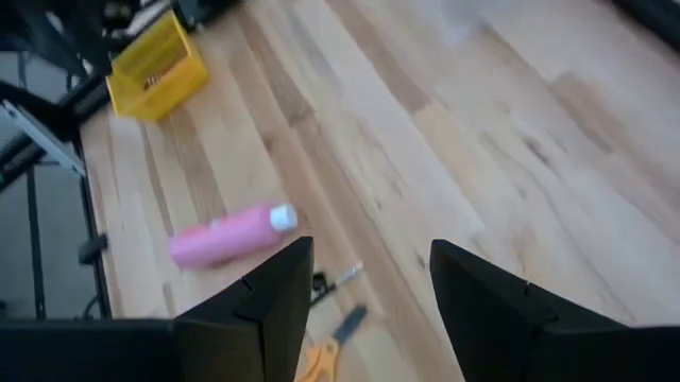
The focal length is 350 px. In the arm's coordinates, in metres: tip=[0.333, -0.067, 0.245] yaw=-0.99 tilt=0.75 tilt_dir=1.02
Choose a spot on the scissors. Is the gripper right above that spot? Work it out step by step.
Scissors: pixel (322, 353)
Spot straight below the gripper: (449, 287)
Gap right in the image ≈ -0.133 m
Gap up in the image ≈ -0.067 m
Image right, in the arm's axes = (cos(yaw), sin(yaw)) = (cos(-0.99), sin(-0.99)) = (0.549, -0.836)
Image up, in the arm's axes = (-sin(yaw), cos(yaw)) = (0.836, 0.549)
Move = gap right * image right + gap up * image up = -0.133 * (0.549, -0.836) + (-0.067) * (0.836, 0.549) = (-0.129, 0.074) m
Target = tip + move = (0.333, -0.067) + (-0.129, 0.074) = (0.204, 0.007) m
Length of the move = sqrt((-0.129)^2 + 0.074^2) = 0.149 m
Lined up (within 0.02 m)? 0.149 >= 0.02, so no
